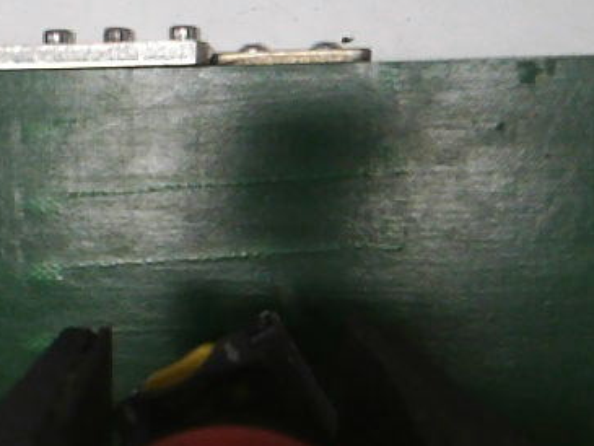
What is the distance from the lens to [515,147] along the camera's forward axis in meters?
0.162

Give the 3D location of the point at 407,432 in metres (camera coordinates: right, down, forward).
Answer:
(0.013, 0.026, 0.101)

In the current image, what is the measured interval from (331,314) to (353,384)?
39mm

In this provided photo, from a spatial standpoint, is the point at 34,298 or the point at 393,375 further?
the point at 34,298

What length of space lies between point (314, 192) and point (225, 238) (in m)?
0.021

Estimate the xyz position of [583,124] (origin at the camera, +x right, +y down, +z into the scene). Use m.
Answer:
(0.055, -0.019, 0.161)

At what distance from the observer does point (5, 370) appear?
0.168m

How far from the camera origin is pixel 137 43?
162 mm

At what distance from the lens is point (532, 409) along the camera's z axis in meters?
0.165

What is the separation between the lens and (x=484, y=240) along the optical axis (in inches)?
6.44

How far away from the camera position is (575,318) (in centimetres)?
16.4

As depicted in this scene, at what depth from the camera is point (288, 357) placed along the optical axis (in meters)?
0.134

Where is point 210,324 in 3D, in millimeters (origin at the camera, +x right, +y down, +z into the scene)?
(-18, 21, 166)

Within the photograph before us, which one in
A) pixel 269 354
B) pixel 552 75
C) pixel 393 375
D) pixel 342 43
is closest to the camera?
pixel 393 375

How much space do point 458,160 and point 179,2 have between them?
11.0cm

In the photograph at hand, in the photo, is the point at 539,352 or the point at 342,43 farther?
the point at 342,43

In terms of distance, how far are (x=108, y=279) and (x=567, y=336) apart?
0.093m

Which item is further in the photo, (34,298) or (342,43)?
(342,43)

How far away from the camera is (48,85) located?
0.164 m

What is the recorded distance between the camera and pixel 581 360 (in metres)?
0.164

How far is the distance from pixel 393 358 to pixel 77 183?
0.083m

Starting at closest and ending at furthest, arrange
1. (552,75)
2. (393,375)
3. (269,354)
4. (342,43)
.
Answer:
1. (393,375)
2. (269,354)
3. (552,75)
4. (342,43)
